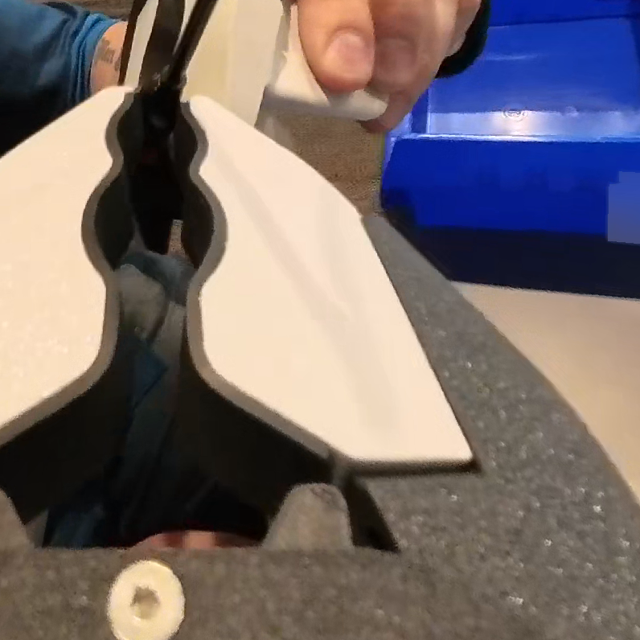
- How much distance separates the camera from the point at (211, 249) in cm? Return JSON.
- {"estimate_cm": 9.0}
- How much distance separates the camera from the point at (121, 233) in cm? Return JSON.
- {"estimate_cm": 10.5}
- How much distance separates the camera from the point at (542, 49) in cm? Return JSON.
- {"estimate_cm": 48.0}
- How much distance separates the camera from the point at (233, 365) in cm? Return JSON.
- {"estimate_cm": 7.6}
